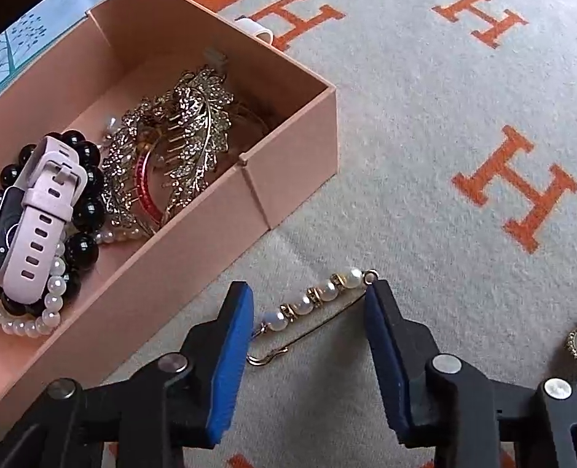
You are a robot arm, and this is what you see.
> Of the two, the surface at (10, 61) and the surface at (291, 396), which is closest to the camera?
It looks like the surface at (291, 396) is nearer.
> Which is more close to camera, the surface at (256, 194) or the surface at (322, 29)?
Looks like the surface at (256, 194).
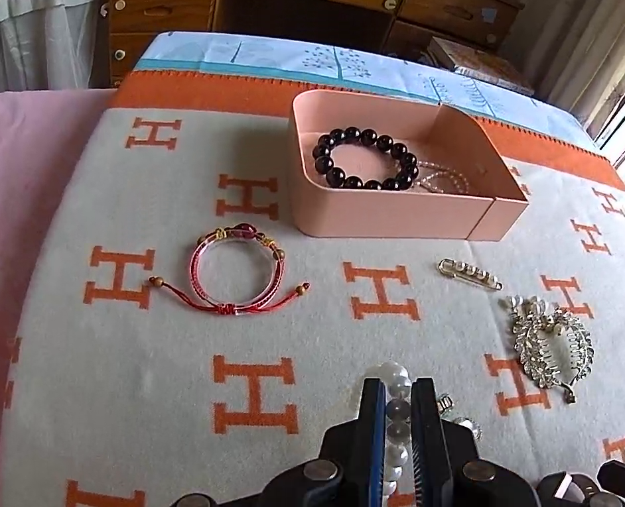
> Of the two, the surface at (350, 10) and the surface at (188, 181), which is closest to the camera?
It looks like the surface at (188, 181) is nearer.
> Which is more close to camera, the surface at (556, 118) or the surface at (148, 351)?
Looks like the surface at (148, 351).
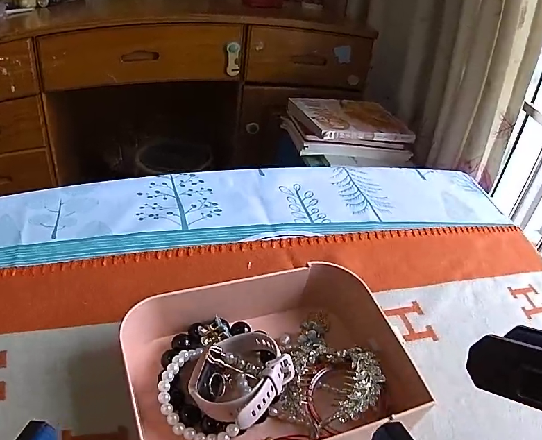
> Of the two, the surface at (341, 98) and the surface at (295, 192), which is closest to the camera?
It looks like the surface at (295, 192) is nearer.
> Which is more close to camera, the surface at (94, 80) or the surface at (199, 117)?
Looks like the surface at (94, 80).
